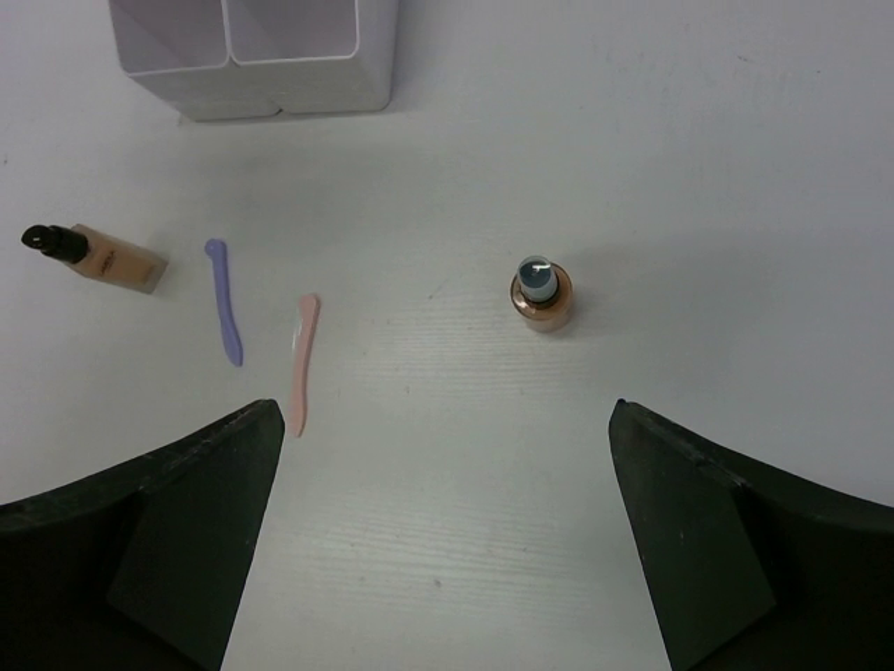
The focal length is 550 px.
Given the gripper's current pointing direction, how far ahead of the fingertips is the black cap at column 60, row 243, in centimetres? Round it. 21 cm
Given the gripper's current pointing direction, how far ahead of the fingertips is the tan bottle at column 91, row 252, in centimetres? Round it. 21 cm
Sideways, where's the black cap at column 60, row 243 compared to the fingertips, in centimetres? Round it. 26 cm to the left
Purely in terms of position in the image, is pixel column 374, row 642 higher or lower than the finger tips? Lower
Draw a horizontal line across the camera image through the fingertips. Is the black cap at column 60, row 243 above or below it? Above
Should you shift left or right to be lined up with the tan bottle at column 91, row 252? Left
